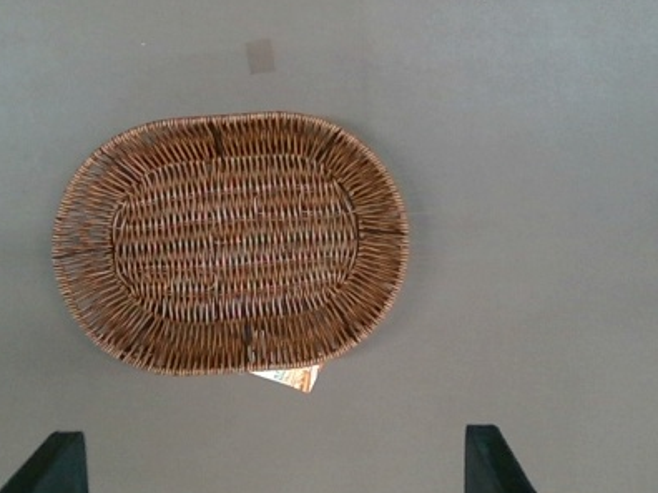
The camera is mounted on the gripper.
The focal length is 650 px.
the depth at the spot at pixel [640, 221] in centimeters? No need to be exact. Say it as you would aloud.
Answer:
Sixty centimetres.
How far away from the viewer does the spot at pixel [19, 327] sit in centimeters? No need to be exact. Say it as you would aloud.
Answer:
Fifty-nine centimetres.
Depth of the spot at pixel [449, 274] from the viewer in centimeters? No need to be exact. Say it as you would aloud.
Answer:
Sixty centimetres.
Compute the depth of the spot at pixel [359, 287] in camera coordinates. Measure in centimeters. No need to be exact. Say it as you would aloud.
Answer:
Fifty-eight centimetres.
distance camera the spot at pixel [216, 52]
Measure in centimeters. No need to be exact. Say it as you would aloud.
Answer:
Fifty-five centimetres.
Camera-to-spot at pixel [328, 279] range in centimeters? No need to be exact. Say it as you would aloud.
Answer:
Fifty-nine centimetres.
